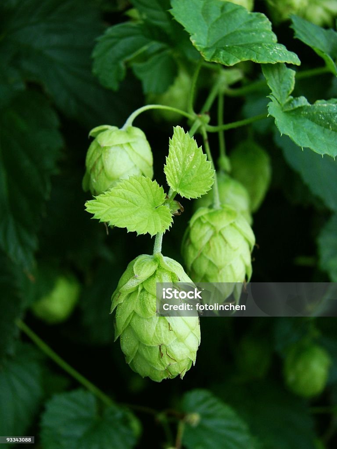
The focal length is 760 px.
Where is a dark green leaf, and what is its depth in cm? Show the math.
Pixel: (117, 52)
Endpoints: (99, 80), (136, 23)
Size in pixels = sqrt((136 - 99)^2 + (80 - 23)^2) = 68 px
Real size: about 3.0 cm
Distance from the camera = focal length * real size / size in pixels = 760 * 3.0 / 68 = 33.5 cm
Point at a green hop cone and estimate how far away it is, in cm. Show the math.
Pixel: (151, 329)
Endpoints: (138, 256), (166, 377)
Size in pixels = sqrt((166 - 138)^2 + (377 - 256)^2) = 124 px
Real size: about 4.0 cm
Distance from the camera = focal length * real size / size in pixels = 760 * 4.0 / 124 = 24.5 cm
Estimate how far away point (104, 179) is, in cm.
26.9
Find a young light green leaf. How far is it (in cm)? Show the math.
Pixel: (133, 206)
Endpoints: (87, 201), (170, 211)
Size in pixels = sqrt((170 - 87)^2 + (211 - 201)^2) = 84 px
Real size: about 2.7 cm
Distance from the camera = focal length * real size / size in pixels = 760 * 2.7 / 84 = 24.4 cm
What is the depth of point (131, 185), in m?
0.25
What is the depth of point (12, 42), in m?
0.39
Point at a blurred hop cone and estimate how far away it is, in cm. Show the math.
Pixel: (115, 157)
Endpoints: (82, 183), (145, 136)
Size in pixels = sqrt((145 - 82)^2 + (183 - 136)^2) = 79 px
Real size: about 2.8 cm
Distance from the camera = focal length * real size / size in pixels = 760 * 2.8 / 79 = 26.9 cm
